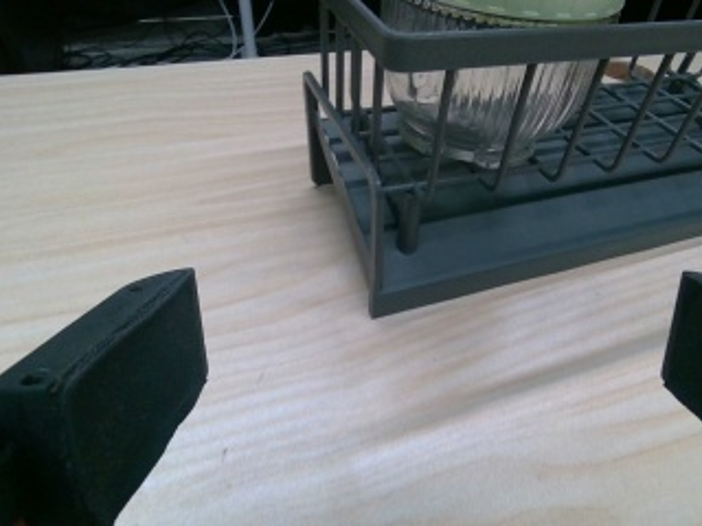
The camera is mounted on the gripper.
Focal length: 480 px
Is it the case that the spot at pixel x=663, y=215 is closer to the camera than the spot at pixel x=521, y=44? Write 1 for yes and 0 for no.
0

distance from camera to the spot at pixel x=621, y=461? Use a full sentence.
The camera is separated from the spot at pixel x=621, y=461 by 14.3 cm.

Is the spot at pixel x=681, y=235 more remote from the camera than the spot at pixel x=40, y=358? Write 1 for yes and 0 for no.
1

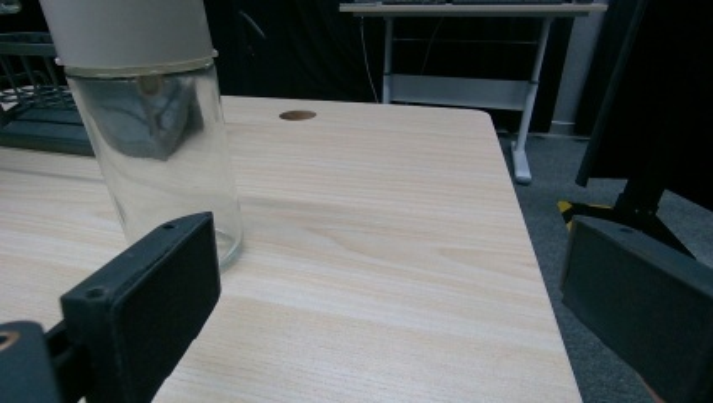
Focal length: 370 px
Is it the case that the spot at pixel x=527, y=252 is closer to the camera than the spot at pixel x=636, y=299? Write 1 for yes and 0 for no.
0

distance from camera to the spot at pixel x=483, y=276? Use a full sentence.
The camera is separated from the spot at pixel x=483, y=276 by 20.5 cm.

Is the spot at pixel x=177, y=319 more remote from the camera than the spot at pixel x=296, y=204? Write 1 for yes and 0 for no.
0

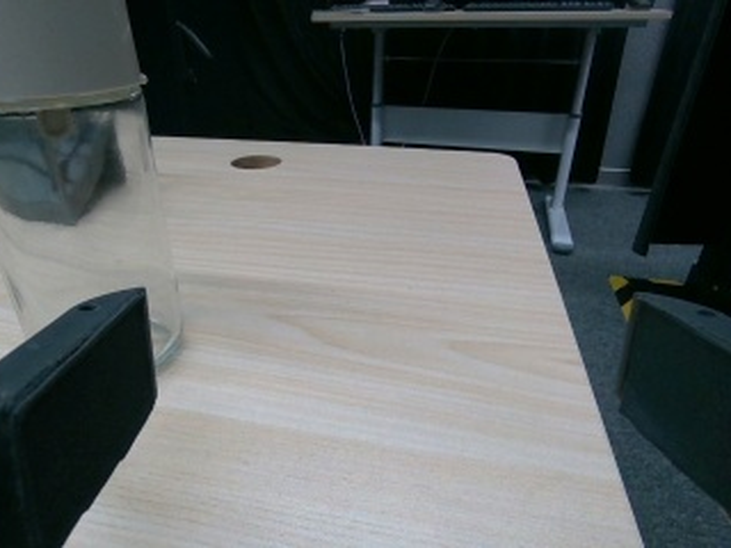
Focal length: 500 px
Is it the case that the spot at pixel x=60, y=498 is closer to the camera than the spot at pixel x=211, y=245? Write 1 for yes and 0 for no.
1

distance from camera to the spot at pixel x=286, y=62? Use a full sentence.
The camera is separated from the spot at pixel x=286, y=62 by 216.3 cm.

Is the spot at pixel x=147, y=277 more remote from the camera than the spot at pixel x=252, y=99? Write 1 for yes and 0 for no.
0

